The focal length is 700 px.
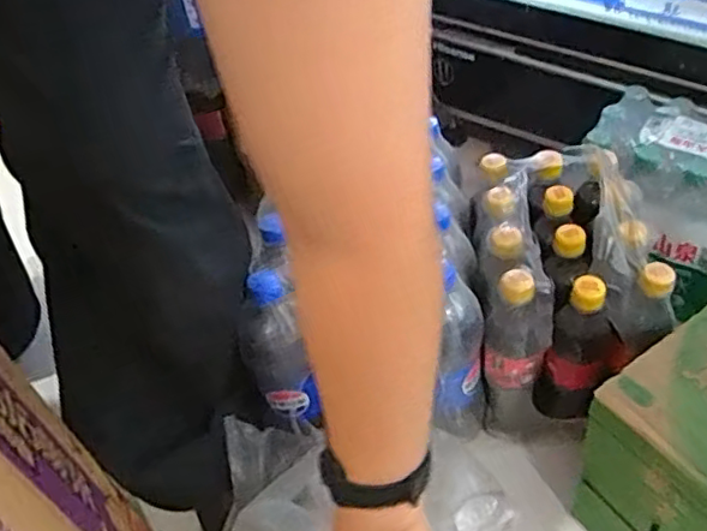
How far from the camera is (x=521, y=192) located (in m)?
0.715

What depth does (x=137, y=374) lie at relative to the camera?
0.627 meters

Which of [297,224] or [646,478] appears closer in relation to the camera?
[297,224]

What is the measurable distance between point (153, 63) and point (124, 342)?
0.814 feet

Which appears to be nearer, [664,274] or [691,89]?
[664,274]

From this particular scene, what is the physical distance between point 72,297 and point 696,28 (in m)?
0.771

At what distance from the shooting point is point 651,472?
53.7 centimetres

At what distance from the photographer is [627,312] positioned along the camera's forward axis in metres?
0.643

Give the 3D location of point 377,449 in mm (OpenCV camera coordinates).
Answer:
(13, 99, 372)

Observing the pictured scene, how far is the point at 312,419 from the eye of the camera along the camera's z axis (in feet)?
2.407

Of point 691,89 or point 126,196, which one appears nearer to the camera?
point 126,196

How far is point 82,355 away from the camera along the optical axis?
0.610 m

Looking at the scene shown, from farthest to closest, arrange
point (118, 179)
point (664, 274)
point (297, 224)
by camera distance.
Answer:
point (664, 274), point (118, 179), point (297, 224)

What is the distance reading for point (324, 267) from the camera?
0.990 ft

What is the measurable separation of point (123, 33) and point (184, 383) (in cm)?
33.0

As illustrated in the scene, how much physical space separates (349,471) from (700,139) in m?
0.616

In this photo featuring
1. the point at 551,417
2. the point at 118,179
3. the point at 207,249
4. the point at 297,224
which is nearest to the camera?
the point at 297,224

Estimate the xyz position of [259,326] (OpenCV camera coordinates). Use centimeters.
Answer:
(-8.3, 5.7, 66.2)

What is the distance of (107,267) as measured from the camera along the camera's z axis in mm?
491

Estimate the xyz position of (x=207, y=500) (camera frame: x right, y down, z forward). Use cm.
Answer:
(-14.7, 24.2, 74.3)

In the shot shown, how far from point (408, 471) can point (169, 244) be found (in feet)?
0.687

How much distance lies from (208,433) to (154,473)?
0.074 meters

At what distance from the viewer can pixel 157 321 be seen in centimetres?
54.1
